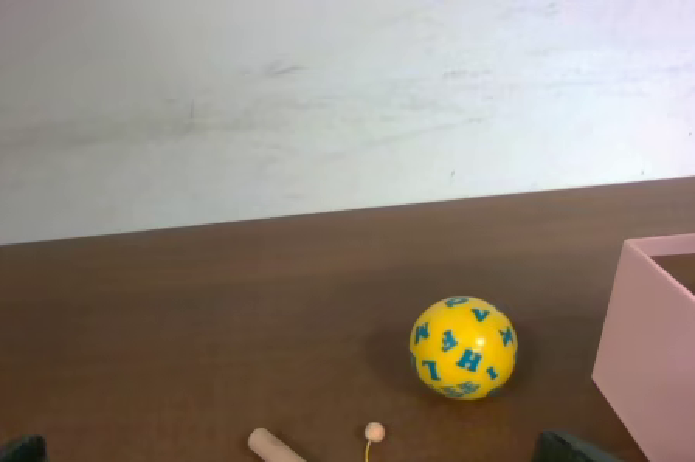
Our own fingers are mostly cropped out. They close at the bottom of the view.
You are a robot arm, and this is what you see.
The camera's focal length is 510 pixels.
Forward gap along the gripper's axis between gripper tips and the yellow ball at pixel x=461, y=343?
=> About 19.4 cm.
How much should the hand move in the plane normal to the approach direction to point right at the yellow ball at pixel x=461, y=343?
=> Right by 10.2 cm and down by 10.1 cm.
